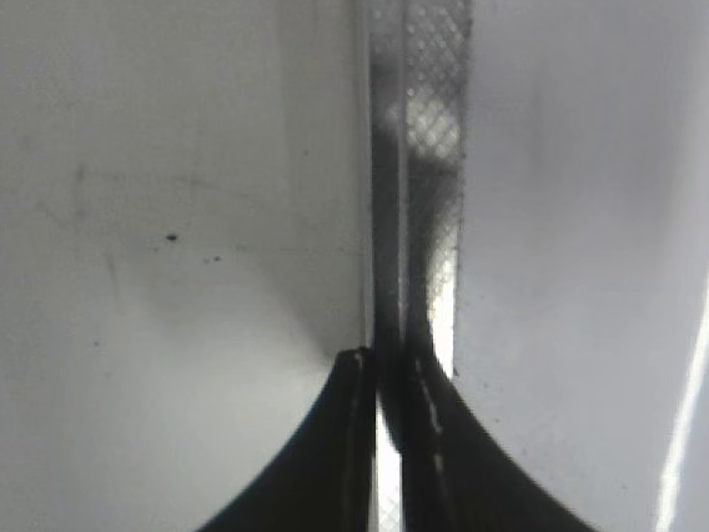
So how far is the frame strip at 422,144 from the surface at 534,16? A rough figure will do.
=> 3 cm
distance from the surface at 533,319 to the surface at 50,24? A rough figure will do.
=> 10 cm
In this picture, how far from the camera is the frame strip at 422,144? A rough figure will do.
=> 11 cm
